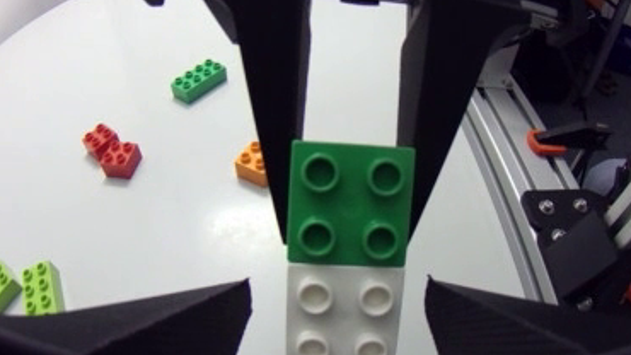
- the depth at the surface at (28, 31)? Roughly is fine.
- About 62 centimetres
- Straight-line distance, the surface at (227, 99) to the surface at (314, 96)? Roughly is fine.
- About 10 centimetres
- The surface at (33, 311) — depth? Roughly is fine.
- About 23 centimetres
- What distance is the surface at (336, 267) from the camera at? Roughly is fine.
- About 10 centimetres
- For my depth test, please say which of the surface at (227, 99) and the surface at (548, 91) is the farther object.
- The surface at (548, 91)
- Check which of the surface at (314, 96) and the surface at (111, 243) is farther from the camera.
- The surface at (314, 96)
